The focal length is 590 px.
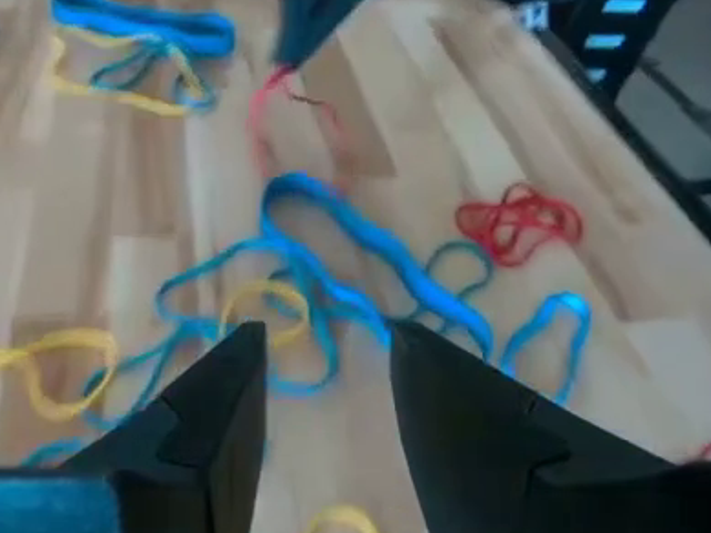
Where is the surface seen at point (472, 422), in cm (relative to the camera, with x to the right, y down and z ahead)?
(1.4, 1.9, 7.5)

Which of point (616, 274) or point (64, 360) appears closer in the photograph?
point (64, 360)

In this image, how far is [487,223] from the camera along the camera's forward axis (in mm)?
365

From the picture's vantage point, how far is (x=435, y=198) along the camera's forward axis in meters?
0.373

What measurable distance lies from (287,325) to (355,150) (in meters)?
0.149

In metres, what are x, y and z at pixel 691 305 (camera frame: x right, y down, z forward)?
(0.184, 0.021, 0.352)

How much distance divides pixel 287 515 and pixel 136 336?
106 millimetres

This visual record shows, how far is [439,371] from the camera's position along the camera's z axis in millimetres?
86

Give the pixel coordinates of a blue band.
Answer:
(351,261)

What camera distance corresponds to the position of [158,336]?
271mm

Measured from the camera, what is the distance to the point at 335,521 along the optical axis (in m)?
0.235

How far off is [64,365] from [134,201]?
0.109 meters

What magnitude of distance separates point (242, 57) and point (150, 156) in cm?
13.4

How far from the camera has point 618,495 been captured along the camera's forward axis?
0.166 feet

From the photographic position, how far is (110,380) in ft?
0.826

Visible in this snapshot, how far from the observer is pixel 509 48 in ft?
1.705

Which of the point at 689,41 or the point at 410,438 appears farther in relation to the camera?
the point at 689,41
